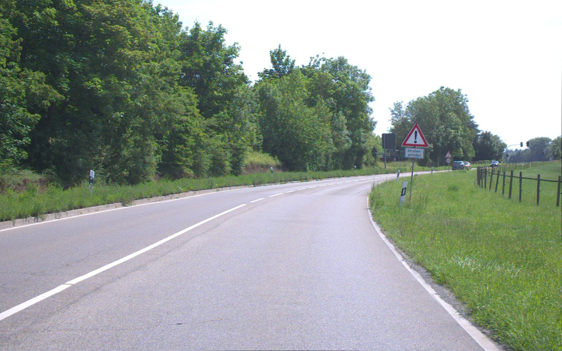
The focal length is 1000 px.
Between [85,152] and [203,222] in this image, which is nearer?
[203,222]

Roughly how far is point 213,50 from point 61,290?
208 ft

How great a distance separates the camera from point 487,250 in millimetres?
16771

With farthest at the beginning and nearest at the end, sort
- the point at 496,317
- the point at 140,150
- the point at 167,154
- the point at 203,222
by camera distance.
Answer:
the point at 167,154 → the point at 140,150 → the point at 203,222 → the point at 496,317

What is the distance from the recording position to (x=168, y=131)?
56.7 m

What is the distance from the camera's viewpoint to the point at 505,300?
31.6 ft

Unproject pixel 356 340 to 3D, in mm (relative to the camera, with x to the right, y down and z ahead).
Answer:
(654, 1418, 8475)

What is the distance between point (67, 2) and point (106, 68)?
11.2ft

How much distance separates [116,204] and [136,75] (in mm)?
15621

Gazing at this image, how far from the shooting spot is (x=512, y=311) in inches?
352

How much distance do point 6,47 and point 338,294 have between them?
27.0m

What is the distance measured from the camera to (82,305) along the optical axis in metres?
10.0

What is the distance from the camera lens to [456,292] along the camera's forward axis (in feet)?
37.9

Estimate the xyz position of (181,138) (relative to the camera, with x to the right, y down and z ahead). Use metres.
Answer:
(-5.60, -1.89, 57.51)

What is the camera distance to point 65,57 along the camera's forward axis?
41646mm

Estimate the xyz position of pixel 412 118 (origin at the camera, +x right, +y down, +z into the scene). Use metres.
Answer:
(4.10, -1.64, 30.89)

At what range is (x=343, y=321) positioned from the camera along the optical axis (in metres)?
9.38

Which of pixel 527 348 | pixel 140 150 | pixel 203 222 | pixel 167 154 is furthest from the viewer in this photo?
pixel 167 154

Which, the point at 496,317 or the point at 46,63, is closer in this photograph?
the point at 496,317

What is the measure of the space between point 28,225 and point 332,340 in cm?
1375

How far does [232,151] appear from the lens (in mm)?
67080

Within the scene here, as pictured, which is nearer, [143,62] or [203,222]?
[203,222]

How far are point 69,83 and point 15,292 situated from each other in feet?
102
